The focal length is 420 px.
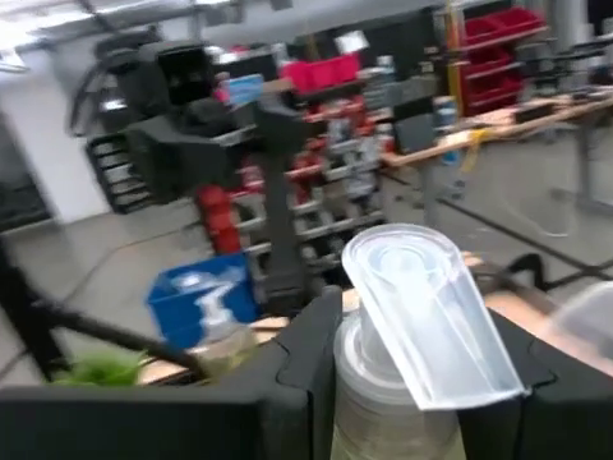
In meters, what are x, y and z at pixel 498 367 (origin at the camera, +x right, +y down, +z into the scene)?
(0.030, 0.022, 0.062)

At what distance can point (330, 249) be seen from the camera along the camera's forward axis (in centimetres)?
244.6

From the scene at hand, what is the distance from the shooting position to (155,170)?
30.7 centimetres

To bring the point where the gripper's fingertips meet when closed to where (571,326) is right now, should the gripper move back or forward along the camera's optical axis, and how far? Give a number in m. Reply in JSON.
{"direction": "forward", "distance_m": 0.286}

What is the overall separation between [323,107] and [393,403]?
234.3 centimetres

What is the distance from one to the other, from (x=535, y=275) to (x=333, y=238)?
1732mm

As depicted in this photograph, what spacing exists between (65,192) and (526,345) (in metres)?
5.97

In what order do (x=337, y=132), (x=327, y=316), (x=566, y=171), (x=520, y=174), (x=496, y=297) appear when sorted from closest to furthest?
(x=327, y=316) → (x=496, y=297) → (x=337, y=132) → (x=566, y=171) → (x=520, y=174)

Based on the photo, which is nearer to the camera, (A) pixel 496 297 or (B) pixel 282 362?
(B) pixel 282 362

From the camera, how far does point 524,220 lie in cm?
301.9

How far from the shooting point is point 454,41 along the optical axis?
162.45 inches

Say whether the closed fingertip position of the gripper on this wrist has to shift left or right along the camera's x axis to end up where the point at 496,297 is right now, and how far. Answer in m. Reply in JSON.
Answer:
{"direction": "right", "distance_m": 0.323}

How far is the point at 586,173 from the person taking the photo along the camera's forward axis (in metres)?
2.69

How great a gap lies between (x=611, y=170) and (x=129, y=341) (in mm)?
4124

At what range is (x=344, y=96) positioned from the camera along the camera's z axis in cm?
228.1

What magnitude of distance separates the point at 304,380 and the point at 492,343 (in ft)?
0.10

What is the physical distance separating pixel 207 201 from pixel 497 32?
355.0cm

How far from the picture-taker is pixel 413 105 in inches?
86.76

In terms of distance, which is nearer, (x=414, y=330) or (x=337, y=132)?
(x=414, y=330)

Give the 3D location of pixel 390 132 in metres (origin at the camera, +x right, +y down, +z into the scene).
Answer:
(0.498, -0.577, 2.402)

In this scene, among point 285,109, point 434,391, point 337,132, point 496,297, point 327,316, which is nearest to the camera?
point 434,391

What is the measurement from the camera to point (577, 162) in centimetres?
269.2

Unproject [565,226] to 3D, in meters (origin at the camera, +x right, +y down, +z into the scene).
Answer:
(1.827, -0.024, 2.739)

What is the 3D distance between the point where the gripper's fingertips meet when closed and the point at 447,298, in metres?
0.04

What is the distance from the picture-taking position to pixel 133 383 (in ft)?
1.97

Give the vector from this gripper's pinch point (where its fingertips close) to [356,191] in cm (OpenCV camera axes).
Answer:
(27.6, -24.4, 225.9)

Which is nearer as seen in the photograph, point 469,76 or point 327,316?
point 327,316
